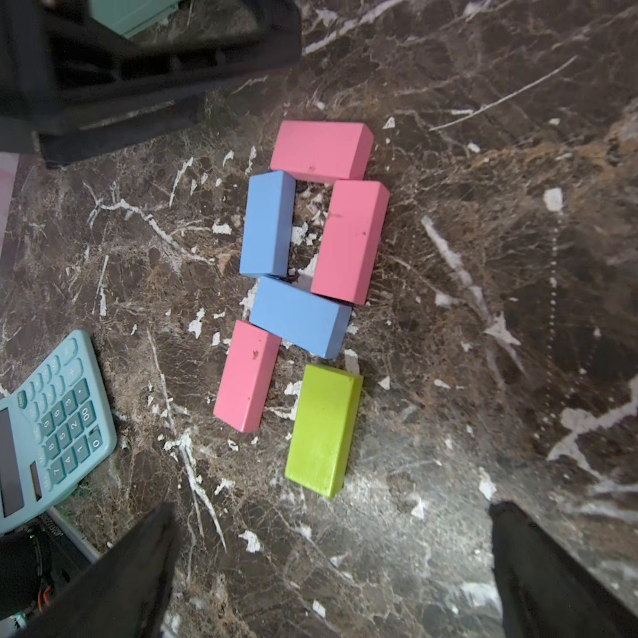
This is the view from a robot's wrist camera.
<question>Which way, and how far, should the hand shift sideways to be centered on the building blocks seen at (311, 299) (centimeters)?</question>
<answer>left: 1.3 centimeters</answer>
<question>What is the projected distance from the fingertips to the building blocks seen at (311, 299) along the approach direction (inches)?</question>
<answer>4.8 inches</answer>
